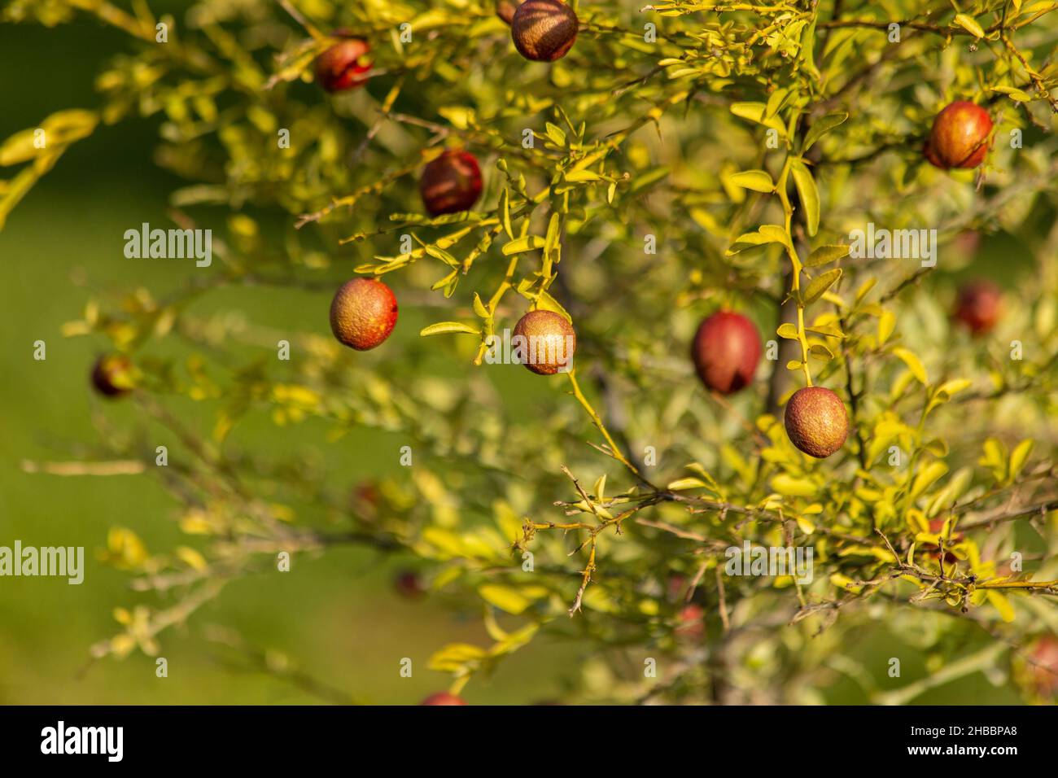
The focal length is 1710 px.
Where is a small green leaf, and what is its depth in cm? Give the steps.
Position in the image: (806, 194)
Edges: (797, 159), (815, 232)
Apparent span = √((815 − 797)² + (232 − 159)²) = 75 px
True span ≈ 2.7 cm
Depth = focal length × true span / apparent span = 1710 × 2.7 / 75 = 61.6 cm
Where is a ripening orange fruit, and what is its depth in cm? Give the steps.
Position in the image: (363, 313)
Edges: (351, 347), (374, 278)
Apparent span = √((374 − 351)² + (347 − 278)²) = 73 px
True span ≈ 2.6 cm
Depth = focal length × true span / apparent span = 1710 × 2.6 / 73 = 60.9 cm
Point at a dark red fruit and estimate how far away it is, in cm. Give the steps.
Position in the image: (726, 351)
Edges: (725, 394), (728, 312)
Apparent span = √((728 − 725)² + (394 − 312)²) = 82 px
True span ≈ 3.5 cm
Depth = focal length × true span / apparent span = 1710 × 3.5 / 82 = 73.0 cm
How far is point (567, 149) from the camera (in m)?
0.62
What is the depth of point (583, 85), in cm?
70.3
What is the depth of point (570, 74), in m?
0.71
